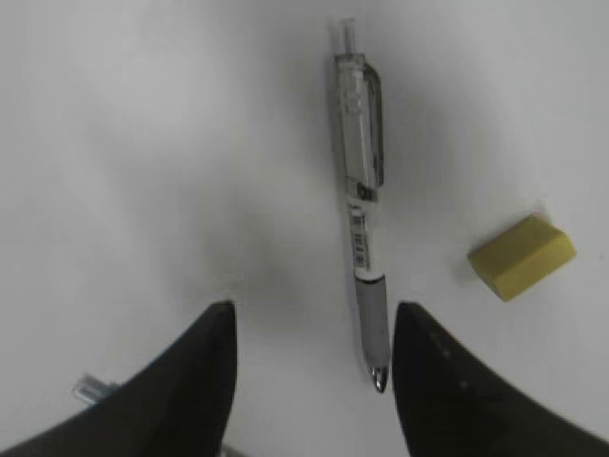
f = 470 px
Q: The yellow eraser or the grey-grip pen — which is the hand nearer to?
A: The grey-grip pen
